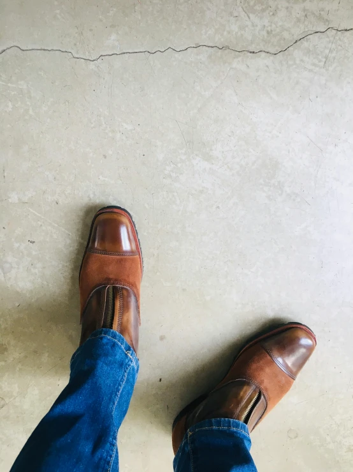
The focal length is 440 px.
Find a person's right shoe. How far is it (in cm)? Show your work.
Position in the image: (252, 380)
Edge pixels: (173, 444), (312, 333)
Apparent size = √((312 − 173)² + (444 − 333)²) = 178 px
True size ≈ 28.7 cm
Depth = focal length × true size / apparent size = 440 × 28.7 / 178 = 70.9 cm
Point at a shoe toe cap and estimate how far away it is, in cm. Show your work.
Position in the image: (290, 349)
Edge pixels: (271, 356), (315, 340)
Apparent size = √((315 − 271)² + (356 − 340)²) = 47 px
True size ≈ 7.7 cm
Depth = focal length × true size / apparent size = 440 × 7.7 / 47 = 72.1 cm
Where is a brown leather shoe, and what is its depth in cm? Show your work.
Position in the image: (111, 276)
Edge pixels: (110, 327), (113, 206)
Apparent size = √((113 − 110)² + (327 − 206)²) = 121 px
True size ≈ 19.3 cm
Depth = focal length × true size / apparent size = 440 × 19.3 / 121 = 70.2 cm
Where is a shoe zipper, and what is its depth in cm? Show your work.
Position in the image: (109, 308)
Edge pixels: (109, 328), (111, 285)
Apparent size = √((111 − 109)² + (328 − 285)²) = 43 px
True size ≈ 6.5 cm
Depth = focal length × true size / apparent size = 440 × 6.5 / 43 = 66.5 cm
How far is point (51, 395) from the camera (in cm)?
72.0
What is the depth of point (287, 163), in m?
0.731
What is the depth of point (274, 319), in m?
0.744
